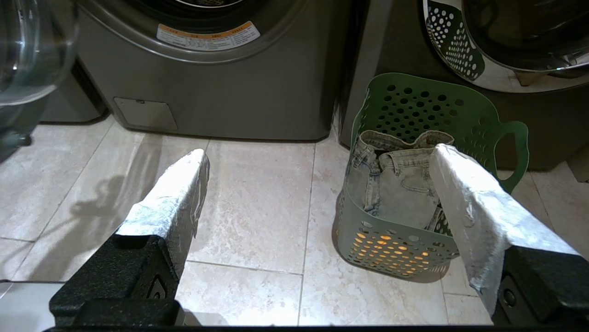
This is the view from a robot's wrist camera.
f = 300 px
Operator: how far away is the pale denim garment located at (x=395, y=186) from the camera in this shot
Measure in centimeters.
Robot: ~70.3cm
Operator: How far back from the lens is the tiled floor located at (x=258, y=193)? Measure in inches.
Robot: ~34.1in
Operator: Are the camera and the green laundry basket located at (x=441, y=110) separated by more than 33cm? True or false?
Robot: true
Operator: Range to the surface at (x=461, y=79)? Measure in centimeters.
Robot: ~67.5cm
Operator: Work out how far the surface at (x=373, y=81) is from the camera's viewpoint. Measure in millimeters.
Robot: ~708mm
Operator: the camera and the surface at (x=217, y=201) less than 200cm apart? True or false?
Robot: true
